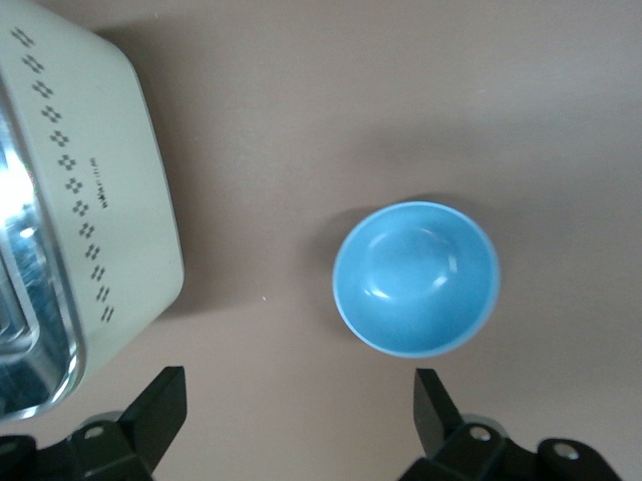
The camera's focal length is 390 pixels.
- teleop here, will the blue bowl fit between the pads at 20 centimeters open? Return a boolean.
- true
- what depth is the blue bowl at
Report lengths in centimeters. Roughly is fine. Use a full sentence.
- Seen from the camera, the blue bowl lies at a depth of 36 centimeters.
